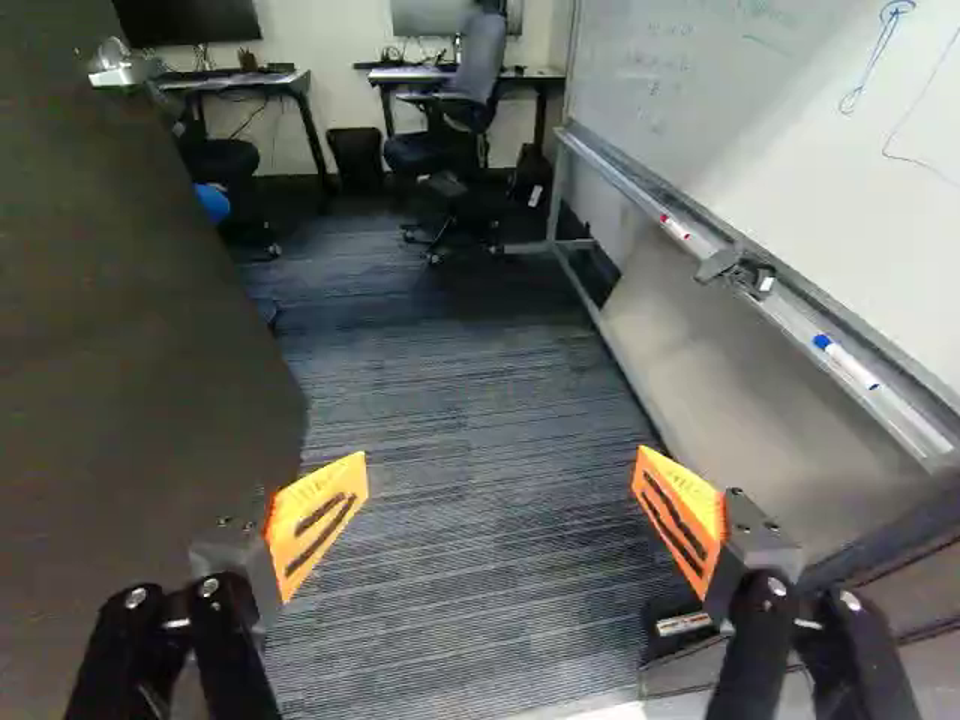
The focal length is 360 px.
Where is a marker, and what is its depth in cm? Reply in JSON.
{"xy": [861, 375], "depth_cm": 52.3}
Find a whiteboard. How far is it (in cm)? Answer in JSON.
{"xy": [801, 116], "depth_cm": 61.2}
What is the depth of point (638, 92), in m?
1.064
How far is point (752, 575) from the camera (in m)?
0.108
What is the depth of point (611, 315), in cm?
159.6
